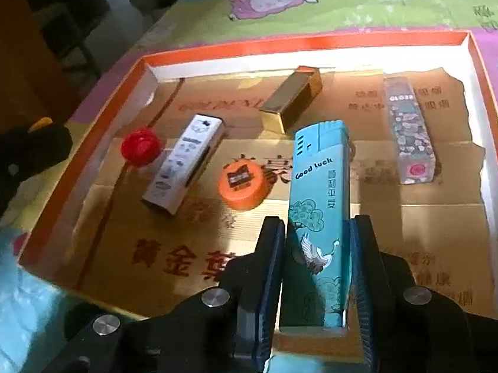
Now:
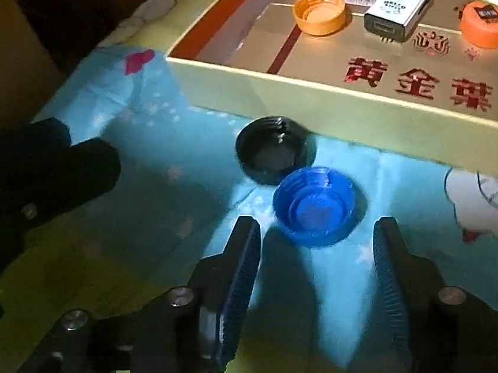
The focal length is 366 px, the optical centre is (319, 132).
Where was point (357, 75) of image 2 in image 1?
[139, 257]
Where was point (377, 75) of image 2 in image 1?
[153, 256]
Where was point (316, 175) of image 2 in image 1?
hidden
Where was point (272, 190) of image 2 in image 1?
hidden
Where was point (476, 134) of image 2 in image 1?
hidden
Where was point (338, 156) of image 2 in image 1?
hidden
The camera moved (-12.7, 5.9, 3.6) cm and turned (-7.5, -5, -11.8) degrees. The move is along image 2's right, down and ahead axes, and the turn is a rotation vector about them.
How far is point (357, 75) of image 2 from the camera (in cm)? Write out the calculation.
Match in image 1: (139, 257)
Lens distortion: too large to triangulate
Depth ≈ 18.5 cm
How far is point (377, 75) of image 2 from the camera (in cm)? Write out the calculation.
Match in image 1: (153, 256)
Lens distortion: too large to triangulate
Depth ≈ 18.3 cm
